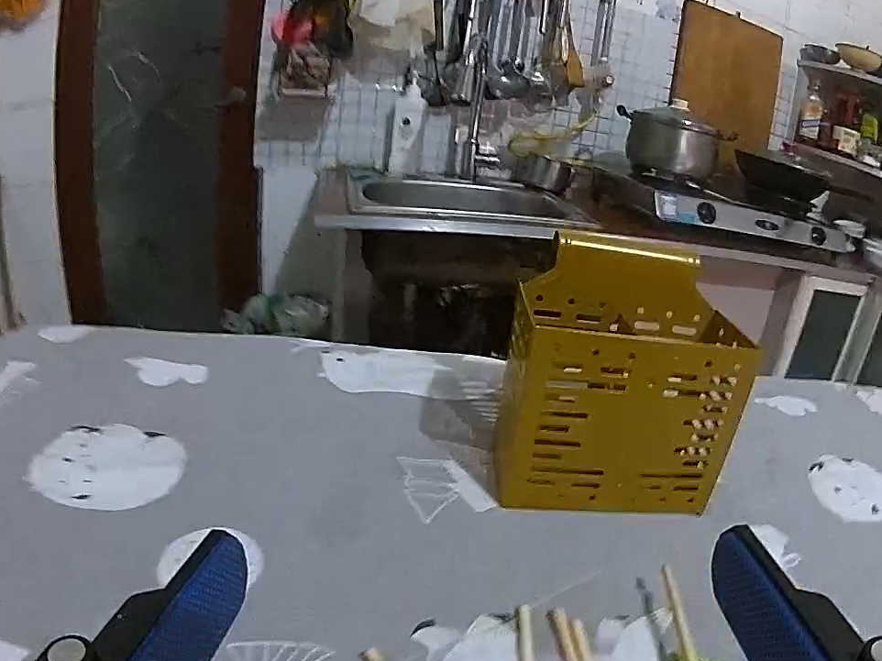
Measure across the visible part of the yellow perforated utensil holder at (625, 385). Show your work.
Real span: about 18.3 cm
Edge pixels: (611, 511), (649, 245)
Span in pixels = sqrt((649 - 611)^2 + (511 - 245)^2) = 269 px
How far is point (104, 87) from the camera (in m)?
1.175
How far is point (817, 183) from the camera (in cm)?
132.4
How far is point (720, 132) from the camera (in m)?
1.238
